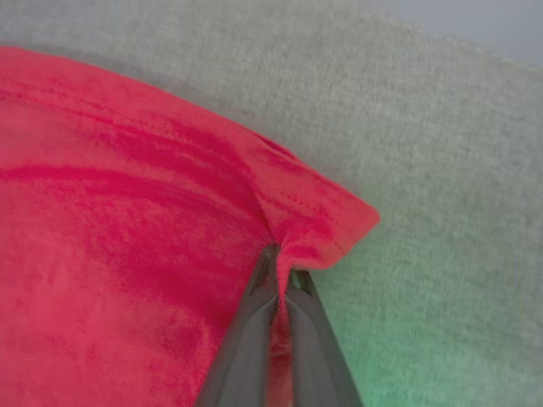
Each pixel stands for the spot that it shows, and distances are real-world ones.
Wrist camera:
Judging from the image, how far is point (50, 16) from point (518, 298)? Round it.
22 cm
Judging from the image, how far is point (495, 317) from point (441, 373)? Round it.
3 cm
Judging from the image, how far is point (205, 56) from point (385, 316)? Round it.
12 cm
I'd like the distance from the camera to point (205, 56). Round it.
12 cm
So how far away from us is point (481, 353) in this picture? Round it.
10 cm
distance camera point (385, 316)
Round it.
10 cm
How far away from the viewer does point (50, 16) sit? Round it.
12 cm
